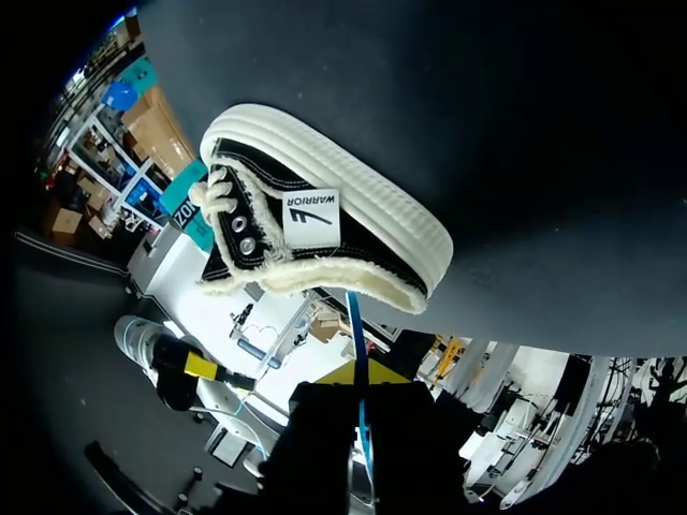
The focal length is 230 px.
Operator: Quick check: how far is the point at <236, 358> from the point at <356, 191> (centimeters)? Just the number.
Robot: 332
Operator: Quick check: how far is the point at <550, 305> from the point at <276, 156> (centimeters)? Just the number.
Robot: 21
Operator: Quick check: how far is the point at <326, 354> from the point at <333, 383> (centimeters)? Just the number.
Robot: 321
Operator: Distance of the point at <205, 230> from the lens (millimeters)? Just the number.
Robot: 390
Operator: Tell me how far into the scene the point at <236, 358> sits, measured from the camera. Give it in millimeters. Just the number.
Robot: 2686
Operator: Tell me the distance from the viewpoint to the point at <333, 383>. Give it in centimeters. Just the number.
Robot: 8
